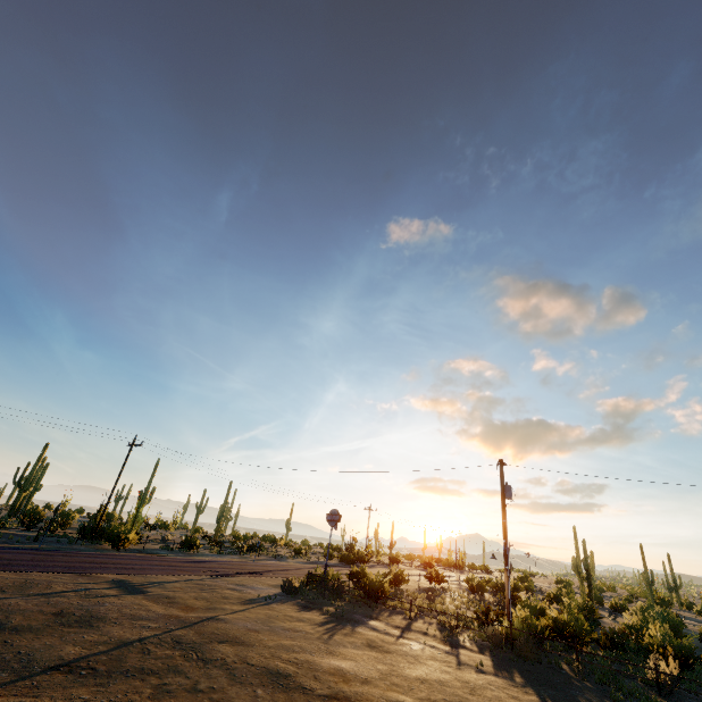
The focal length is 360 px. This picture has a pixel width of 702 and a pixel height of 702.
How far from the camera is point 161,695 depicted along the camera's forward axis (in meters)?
7.21

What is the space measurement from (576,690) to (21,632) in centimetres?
1642

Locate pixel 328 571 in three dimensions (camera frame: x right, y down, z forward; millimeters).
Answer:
(-1445, 14958, 23865)

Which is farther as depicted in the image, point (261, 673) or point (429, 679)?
point (429, 679)

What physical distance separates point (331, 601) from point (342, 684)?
12.1 metres

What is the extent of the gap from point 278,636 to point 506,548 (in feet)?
39.1

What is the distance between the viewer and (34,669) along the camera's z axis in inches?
295

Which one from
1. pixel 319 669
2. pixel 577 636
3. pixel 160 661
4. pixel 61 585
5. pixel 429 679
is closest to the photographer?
pixel 160 661

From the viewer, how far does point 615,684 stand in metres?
12.0

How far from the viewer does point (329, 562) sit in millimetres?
46148

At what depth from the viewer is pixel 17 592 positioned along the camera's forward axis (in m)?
12.1

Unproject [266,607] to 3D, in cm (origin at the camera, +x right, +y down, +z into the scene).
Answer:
(-366, 1132, 1561)

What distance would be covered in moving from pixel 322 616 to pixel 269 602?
264cm

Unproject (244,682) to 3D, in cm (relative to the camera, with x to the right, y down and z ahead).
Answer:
(-245, 775, 827)

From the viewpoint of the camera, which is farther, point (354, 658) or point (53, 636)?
point (354, 658)

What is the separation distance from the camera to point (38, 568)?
15.6 metres

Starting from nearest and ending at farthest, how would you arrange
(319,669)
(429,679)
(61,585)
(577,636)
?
(319,669) → (429,679) → (61,585) → (577,636)

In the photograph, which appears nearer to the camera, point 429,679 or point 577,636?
point 429,679

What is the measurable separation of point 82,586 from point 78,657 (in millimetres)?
7502

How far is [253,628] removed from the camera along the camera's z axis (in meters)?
12.2

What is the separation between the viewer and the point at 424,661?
11929 mm

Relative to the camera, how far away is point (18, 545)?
22.0m

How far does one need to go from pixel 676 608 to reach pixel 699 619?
2701 centimetres
